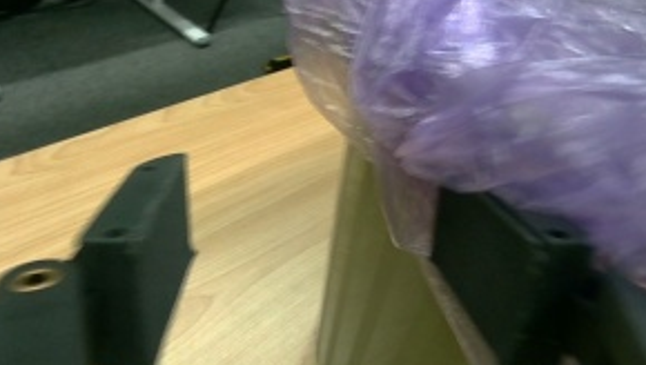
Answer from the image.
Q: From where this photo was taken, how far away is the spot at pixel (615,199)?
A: about 7.1 centimeters
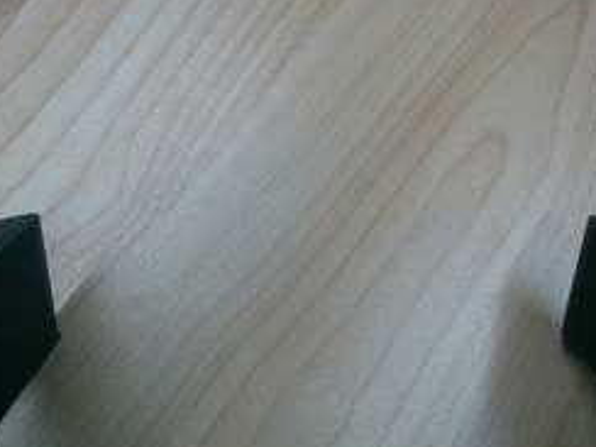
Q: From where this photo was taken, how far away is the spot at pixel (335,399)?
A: about 9.2 centimeters
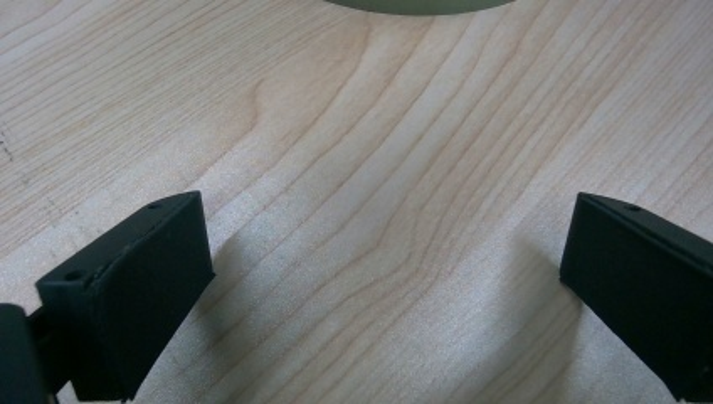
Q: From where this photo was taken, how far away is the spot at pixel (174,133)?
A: about 11.4 centimeters
